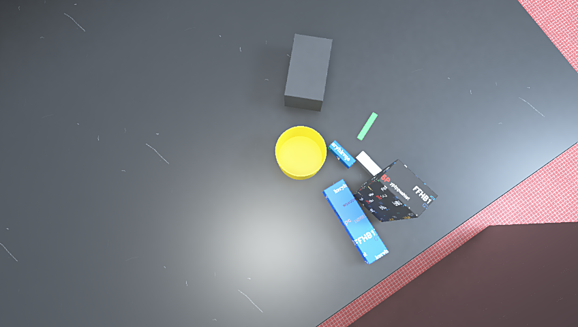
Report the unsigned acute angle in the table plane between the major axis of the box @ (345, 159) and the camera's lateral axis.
46°.

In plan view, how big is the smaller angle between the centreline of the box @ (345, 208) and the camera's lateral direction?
59°.

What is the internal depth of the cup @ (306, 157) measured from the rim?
69mm.

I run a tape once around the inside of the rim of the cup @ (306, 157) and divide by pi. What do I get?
95mm.

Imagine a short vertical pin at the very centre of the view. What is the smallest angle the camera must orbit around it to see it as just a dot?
9°.

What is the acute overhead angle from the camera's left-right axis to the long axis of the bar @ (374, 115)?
57°.

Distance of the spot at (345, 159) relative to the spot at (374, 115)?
120mm.

